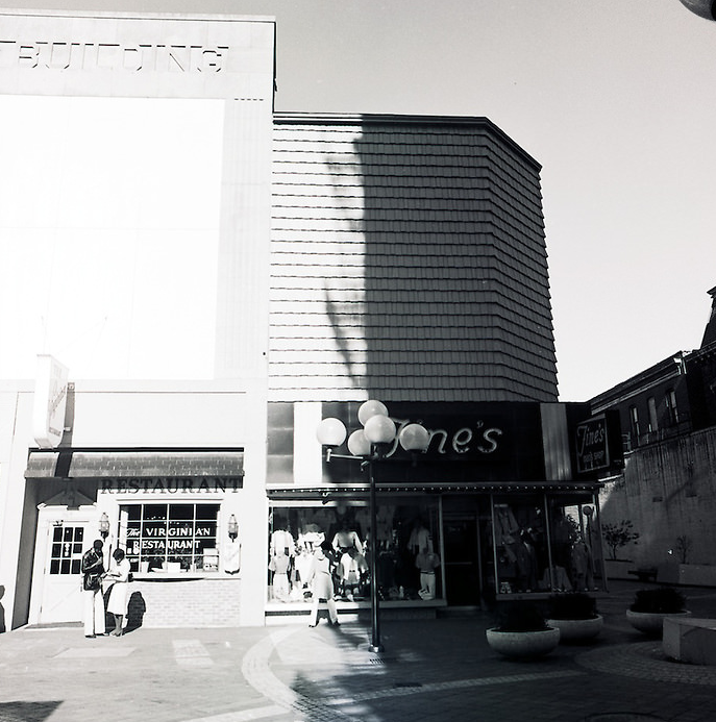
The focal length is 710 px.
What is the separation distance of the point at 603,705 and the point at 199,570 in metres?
10.5

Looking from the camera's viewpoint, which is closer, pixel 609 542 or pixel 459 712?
pixel 459 712

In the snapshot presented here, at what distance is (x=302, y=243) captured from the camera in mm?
17939

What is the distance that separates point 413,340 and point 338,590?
6.19m

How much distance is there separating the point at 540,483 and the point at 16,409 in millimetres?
12157

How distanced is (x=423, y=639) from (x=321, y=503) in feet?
14.7

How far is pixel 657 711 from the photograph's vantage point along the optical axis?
719 centimetres

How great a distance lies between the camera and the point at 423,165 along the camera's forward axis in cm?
1893

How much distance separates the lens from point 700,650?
9.41m

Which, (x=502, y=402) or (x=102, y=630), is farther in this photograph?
(x=502, y=402)

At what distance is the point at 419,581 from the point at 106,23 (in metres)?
16.2

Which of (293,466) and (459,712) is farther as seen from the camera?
(293,466)

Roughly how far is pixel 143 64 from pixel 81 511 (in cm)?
1141

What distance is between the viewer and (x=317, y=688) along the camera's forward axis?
8884mm

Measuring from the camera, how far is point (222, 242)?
58.0 feet

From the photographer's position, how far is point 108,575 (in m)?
14.6

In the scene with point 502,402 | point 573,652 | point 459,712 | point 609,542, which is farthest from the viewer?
point 609,542

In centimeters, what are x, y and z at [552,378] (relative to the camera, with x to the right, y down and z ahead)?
(549, 49, 2011)

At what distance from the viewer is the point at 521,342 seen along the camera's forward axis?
18.8 metres

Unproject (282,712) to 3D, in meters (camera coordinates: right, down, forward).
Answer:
(-0.80, 3.76, 7.69)

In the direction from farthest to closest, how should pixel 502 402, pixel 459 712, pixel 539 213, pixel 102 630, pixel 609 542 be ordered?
pixel 609 542
pixel 539 213
pixel 502 402
pixel 102 630
pixel 459 712

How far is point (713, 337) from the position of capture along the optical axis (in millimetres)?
35488

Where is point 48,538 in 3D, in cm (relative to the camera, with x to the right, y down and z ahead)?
(-703, 402, 1622)
